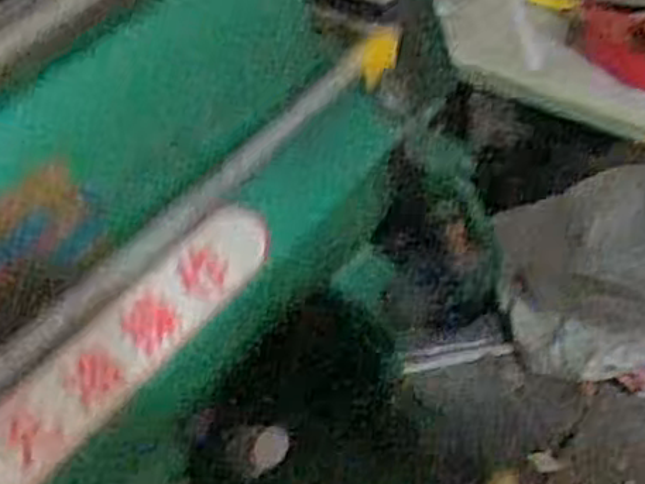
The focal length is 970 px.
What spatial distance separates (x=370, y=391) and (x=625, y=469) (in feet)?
1.858

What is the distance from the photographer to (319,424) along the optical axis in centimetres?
137.7

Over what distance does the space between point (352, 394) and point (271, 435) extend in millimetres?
126

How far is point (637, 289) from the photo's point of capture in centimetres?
182.9

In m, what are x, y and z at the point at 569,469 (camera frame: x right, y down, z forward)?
(0.432, 0.398, 1.662)

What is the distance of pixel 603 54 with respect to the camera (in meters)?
1.314

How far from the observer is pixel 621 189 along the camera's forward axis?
1883 millimetres

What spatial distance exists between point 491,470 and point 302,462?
441 millimetres

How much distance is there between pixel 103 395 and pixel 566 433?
1116mm

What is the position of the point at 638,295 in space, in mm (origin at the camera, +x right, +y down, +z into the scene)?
(608, 103, 1826)

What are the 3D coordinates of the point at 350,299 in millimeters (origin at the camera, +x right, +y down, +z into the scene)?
(37, 76, 1270)

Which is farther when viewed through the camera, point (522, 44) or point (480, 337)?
point (480, 337)

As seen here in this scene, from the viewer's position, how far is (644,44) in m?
1.324

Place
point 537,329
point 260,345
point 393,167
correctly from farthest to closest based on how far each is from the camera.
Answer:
point 537,329
point 260,345
point 393,167

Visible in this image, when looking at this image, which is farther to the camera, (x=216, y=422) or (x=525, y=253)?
(x=525, y=253)

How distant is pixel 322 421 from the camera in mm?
1377

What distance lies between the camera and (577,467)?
1.663 m

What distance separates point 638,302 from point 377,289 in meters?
0.756

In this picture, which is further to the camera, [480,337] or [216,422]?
[480,337]

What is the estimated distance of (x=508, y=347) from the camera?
186.8 centimetres

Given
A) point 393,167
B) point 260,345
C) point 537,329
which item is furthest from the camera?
point 537,329

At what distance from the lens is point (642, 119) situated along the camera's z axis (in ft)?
4.242

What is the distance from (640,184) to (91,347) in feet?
4.519
